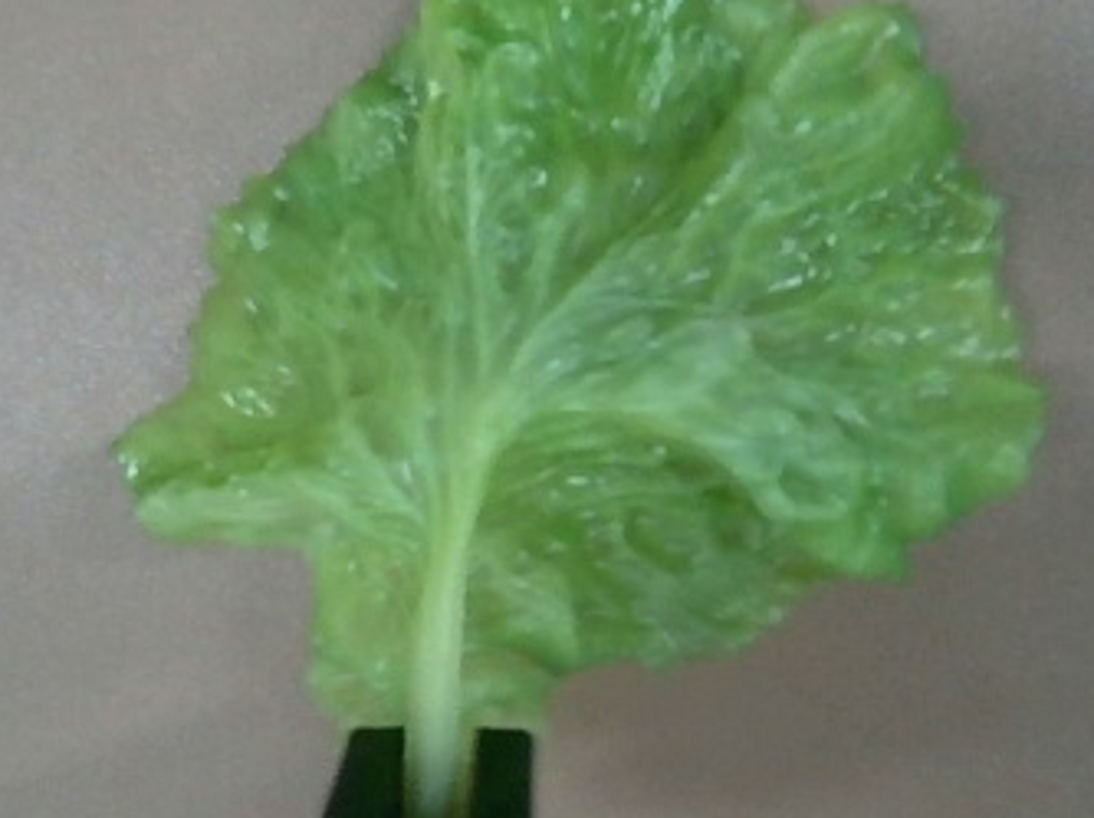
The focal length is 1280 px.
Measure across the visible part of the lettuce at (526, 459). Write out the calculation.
True size ≈ 9.9 cm
Edges: (236, 205), (737, 644)
Size in the image = √((737 - 236)² + (644 - 205)²) = 666 px
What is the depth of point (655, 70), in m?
0.174
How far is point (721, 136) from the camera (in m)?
0.172
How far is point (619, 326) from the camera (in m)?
0.168
